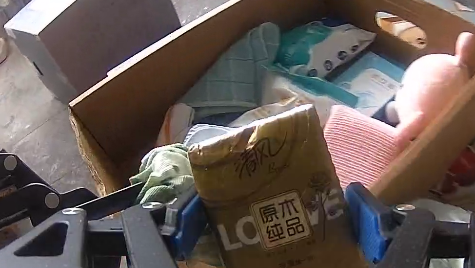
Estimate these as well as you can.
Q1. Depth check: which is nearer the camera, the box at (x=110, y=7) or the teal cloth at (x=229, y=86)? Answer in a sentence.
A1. Between the box at (x=110, y=7) and the teal cloth at (x=229, y=86), the one more in the foreground is the teal cloth.

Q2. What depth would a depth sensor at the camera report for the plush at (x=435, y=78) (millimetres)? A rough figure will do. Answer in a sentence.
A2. The plush at (x=435, y=78) sits 353 mm from the camera.

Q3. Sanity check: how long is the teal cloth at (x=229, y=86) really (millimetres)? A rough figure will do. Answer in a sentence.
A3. The object referred to as the teal cloth at (x=229, y=86) is roughly 136 mm long.

